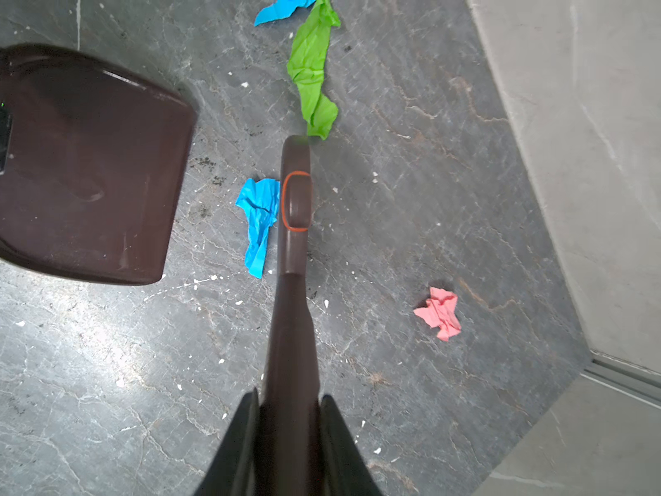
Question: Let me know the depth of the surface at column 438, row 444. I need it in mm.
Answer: 423 millimetres

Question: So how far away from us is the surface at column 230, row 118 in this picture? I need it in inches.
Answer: 10.4 inches

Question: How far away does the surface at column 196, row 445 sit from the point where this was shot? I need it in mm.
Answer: 278 millimetres

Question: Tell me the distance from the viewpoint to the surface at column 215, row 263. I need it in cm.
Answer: 27.0 centimetres

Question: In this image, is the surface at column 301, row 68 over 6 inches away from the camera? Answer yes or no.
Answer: yes

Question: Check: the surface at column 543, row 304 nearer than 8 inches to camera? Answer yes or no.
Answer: no

